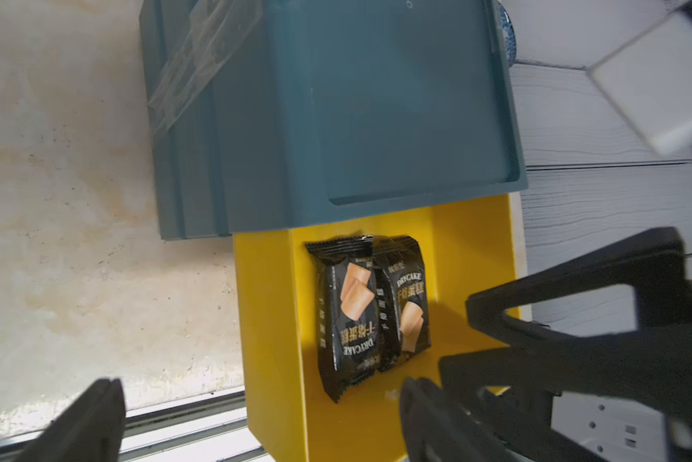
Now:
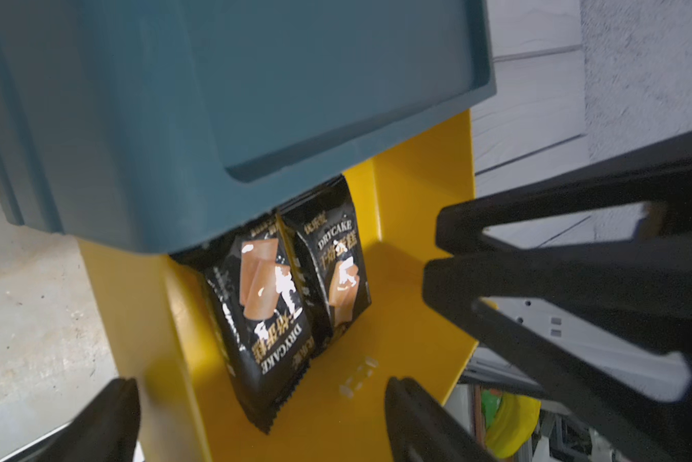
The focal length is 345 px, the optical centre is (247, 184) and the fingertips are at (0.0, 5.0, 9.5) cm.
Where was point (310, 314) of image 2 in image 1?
[383, 336]
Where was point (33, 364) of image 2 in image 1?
[154, 346]
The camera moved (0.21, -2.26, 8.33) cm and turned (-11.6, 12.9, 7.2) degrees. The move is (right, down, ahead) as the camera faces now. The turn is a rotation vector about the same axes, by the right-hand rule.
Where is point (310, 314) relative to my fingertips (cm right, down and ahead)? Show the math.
Match in image 1: (383, 336)
Lens distortion: small
Without the rotation = (383, 336) rotated by (11.6, -12.9, -7.2) degrees = (306, 241)
Parallax in y = 241 - 314 = -73 px
Pixels from centre = 241 - 184 = 57 px
Depth = (focal length · move down - pixels from centre · move ahead) / parallax = (345 · (-2.26) - 57 · 8.33) / (-73) = (-779.7 - 474.81) / (-73) = -1254.51 / (-73) = 17.2 cm
Right of the camera ≈ 3.2 cm
Down from the camera ≈ 6.1 cm
From the fingertips = (right, down, depth) - fingertips = (3.2, 6.1, 17.2) - (0.0, 5.0, 9.5) = (3.2, 1.1, 7.7) cm
Between the fingers? no
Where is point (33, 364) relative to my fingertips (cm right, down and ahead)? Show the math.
Match in image 1: (154, 346)
Lens distortion: small
Without the rotation = (154, 346) rotated by (11.6, -12.9, -7.2) degrees = (92, 291)
Parallax in y = 291 - 364 = -73 px
Pixels from centre = 291 - 184 = 107 px
Depth = (focal length · move down - pixels from centre · move ahead) / parallax = (345 · (-2.26) - 107 · 8.33) / (-73) = (-779.7 - 891.31) / (-73) = -1671.01 / (-73) = 22.9 cm
Right of the camera ≈ -14.3 cm
Down from the camera ≈ 11.2 cm
From the fingertips = (right, down, depth) - fingertips = (-14.3, 11.2, 22.9) - (0.0, 5.0, 9.5) = (-14.3, 6.2, 13.4) cm
Between the fingers? no
